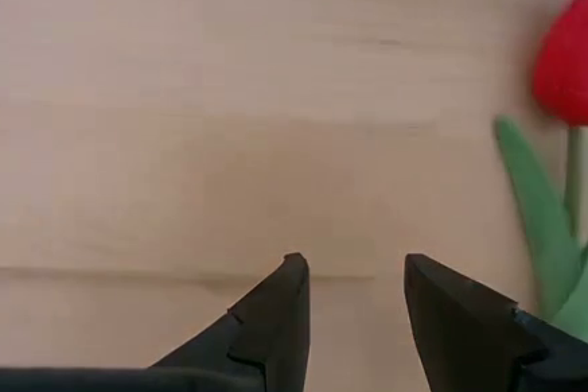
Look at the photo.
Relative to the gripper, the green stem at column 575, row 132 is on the right.
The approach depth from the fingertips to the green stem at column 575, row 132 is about 0.042 m.
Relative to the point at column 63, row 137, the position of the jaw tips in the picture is lower.
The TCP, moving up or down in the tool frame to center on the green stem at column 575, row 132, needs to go 0.029 m up.
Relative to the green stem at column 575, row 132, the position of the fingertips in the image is lower.
